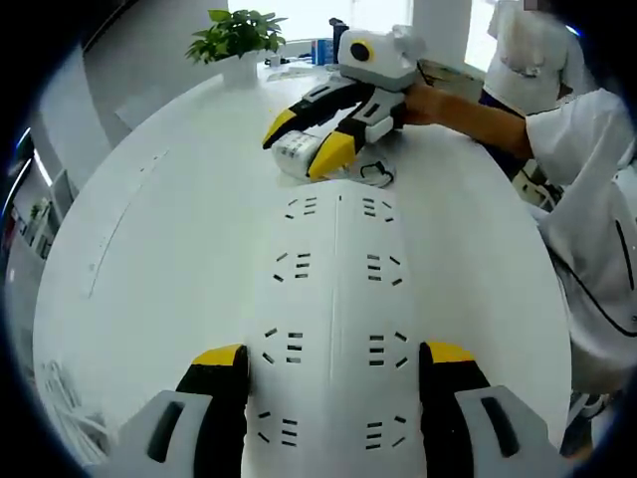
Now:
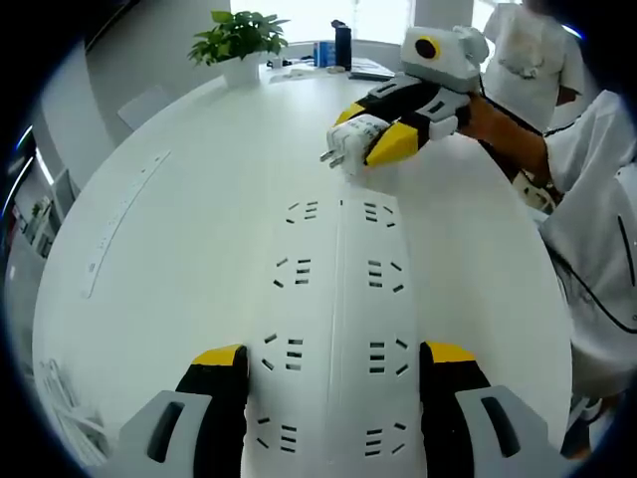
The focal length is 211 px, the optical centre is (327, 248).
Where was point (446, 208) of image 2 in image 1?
[444, 203]
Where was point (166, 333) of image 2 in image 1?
[166, 330]
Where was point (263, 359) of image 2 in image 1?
[263, 353]
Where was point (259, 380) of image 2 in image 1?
[259, 375]
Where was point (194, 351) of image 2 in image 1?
[194, 348]
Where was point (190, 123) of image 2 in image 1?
[188, 123]
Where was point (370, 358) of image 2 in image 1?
[370, 350]
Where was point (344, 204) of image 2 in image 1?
[343, 199]
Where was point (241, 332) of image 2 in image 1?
[240, 329]
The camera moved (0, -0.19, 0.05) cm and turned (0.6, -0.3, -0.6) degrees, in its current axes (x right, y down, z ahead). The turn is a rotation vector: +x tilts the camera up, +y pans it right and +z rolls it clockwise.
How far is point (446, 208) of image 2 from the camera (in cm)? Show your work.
Match in image 1: (444, 203)
Lens distortion: too large to triangulate
Depth by eye ≈ 18.6 cm
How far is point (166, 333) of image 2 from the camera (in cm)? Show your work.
Match in image 1: (166, 330)
Lens distortion: too large to triangulate
Depth by eye ≈ 12.3 cm
